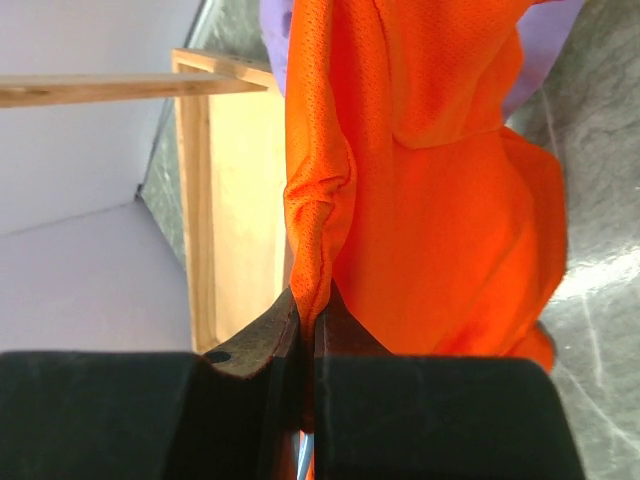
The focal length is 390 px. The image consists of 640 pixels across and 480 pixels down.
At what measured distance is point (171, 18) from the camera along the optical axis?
550 millimetres

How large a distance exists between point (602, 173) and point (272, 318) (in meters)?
0.316

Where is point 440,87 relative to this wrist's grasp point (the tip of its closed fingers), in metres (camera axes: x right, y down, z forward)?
(0.052, -0.081, 0.013)

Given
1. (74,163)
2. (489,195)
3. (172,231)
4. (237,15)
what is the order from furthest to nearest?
(172,231), (74,163), (237,15), (489,195)

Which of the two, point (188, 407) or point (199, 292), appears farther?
point (199, 292)

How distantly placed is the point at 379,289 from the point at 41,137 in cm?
64.9

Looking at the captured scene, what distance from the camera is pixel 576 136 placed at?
0.309 meters

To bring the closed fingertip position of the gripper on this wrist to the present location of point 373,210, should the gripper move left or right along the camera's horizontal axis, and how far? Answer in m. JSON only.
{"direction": "right", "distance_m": 0.022}

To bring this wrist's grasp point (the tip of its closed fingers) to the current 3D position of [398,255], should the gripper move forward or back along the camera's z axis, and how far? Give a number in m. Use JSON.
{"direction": "forward", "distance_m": 0.029}

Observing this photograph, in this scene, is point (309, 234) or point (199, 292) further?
point (199, 292)

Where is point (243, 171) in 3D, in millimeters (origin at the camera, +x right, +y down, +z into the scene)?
(-125, -99, 584)

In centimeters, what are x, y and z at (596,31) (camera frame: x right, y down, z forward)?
(19.4, -14.9, 28.1)

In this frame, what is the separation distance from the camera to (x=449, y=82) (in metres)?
0.163

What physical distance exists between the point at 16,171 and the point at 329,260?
2.378 feet

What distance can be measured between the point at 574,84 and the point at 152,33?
536 millimetres

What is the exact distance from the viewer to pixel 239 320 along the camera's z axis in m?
0.730

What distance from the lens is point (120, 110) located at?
2.112ft

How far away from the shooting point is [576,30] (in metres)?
0.288

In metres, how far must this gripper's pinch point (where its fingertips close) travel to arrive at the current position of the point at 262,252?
0.479

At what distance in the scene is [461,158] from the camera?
20.6 centimetres

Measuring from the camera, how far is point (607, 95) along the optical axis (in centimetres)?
28.8

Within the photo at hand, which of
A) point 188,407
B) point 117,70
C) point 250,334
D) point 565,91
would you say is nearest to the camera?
point 188,407

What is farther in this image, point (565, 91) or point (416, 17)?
point (565, 91)

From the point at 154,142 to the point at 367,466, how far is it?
2.689 ft

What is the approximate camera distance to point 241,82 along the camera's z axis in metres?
0.466

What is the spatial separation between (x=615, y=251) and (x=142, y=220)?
2.830 feet

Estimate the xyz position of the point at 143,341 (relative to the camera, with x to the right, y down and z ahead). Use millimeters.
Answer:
(-362, 203, 767)
